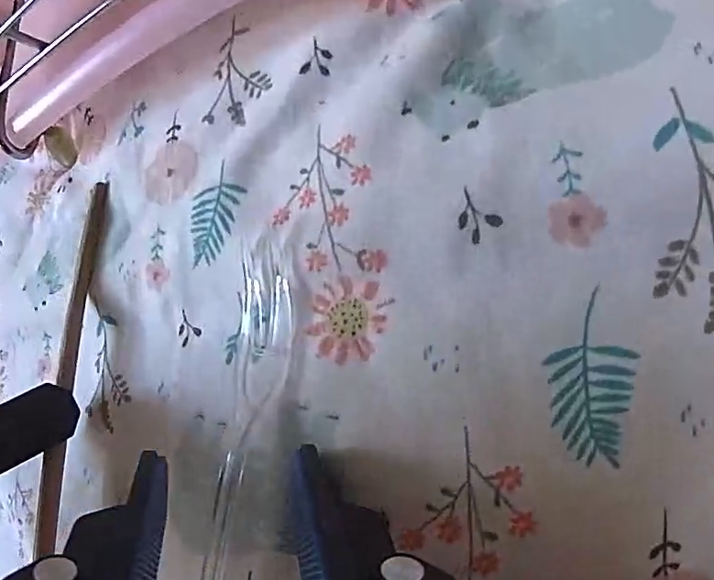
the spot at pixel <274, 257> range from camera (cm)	14
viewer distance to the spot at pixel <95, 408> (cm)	17
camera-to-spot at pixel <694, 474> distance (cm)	9
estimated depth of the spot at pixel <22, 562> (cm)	17
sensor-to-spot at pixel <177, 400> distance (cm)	15
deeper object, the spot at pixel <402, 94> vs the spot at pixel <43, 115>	spot at pixel <43, 115>
